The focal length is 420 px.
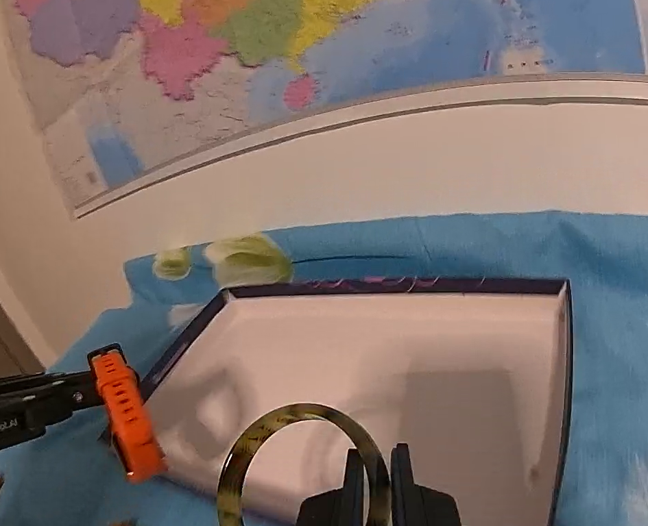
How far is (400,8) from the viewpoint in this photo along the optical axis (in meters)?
0.276

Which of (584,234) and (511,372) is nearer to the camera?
(511,372)

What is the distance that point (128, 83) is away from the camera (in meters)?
0.434

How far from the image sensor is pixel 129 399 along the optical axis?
17.3 cm

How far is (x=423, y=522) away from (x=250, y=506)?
0.556ft

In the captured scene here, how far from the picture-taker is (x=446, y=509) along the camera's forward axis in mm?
73

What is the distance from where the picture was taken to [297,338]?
1.074ft

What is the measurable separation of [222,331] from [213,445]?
138 mm

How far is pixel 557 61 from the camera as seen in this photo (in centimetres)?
24.2

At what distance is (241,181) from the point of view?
43.8 centimetres

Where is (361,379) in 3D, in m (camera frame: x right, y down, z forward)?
(0.024, 0.075, 0.265)

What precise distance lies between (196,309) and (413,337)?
0.269 metres

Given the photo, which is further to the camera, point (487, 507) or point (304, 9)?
point (304, 9)

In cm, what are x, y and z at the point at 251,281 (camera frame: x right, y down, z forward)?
(-8.2, 1.9, 47.1)

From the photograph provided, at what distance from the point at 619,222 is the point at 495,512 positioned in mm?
235

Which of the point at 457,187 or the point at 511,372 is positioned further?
the point at 457,187

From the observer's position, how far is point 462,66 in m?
0.280

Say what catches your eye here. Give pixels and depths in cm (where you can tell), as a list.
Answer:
- box (405, 357): 26.8 cm
- mottled green-brown bangle (267, 440)
